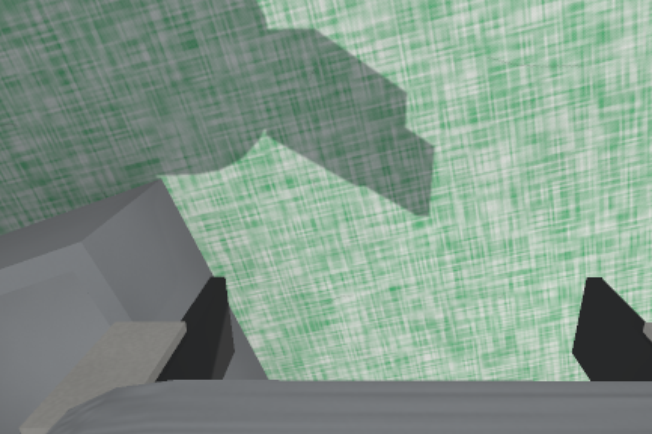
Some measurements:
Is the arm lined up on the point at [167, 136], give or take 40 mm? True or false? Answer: false
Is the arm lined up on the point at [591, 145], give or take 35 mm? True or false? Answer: false
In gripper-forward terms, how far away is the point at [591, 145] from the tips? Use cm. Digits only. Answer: 4.3
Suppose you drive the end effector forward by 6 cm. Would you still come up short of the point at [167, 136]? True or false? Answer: false
